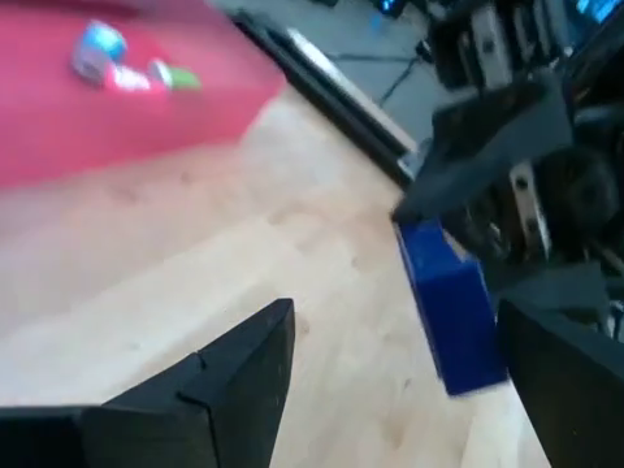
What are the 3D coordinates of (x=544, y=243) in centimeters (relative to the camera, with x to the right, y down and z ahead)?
(10.3, 0.4, 17.7)

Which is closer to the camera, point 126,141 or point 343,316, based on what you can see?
point 126,141

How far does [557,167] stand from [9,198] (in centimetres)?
28.4

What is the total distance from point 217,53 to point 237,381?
1.332 ft

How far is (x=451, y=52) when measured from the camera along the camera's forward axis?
0.629 ft

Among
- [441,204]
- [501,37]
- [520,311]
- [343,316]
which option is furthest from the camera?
[343,316]

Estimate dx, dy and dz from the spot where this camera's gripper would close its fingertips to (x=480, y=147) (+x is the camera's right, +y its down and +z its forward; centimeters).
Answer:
(4.1, -5.3, 4.3)

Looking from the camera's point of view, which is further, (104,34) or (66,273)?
(104,34)

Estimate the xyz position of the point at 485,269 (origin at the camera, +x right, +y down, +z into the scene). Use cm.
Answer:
(7.2, 1.5, 16.8)

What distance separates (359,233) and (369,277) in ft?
0.18

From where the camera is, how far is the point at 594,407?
0.07m

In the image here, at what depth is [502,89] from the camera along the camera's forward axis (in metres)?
0.16

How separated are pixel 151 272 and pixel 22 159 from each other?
89 mm

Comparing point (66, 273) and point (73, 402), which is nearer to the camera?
point (73, 402)

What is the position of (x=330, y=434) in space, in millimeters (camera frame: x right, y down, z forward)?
(12, 119, 248)

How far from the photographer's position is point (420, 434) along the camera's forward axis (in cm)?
28.1

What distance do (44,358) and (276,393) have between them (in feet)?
0.53

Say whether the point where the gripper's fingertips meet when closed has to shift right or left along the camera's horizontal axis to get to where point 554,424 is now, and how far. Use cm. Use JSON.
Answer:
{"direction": "right", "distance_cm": 2.6}

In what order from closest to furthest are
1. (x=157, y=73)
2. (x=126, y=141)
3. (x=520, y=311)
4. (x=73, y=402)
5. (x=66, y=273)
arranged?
(x=520, y=311) < (x=73, y=402) < (x=66, y=273) < (x=126, y=141) < (x=157, y=73)

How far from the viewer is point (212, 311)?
0.27 metres

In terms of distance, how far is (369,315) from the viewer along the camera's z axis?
1.103 feet

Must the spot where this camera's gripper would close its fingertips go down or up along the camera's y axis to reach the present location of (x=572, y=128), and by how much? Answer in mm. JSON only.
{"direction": "up", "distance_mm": 63}

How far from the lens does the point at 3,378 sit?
0.625 ft

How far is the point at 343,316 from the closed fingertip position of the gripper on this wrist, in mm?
218

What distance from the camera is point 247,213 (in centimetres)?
34.3

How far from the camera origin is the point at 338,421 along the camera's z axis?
0.839 feet

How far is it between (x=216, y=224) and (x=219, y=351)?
0.25 metres
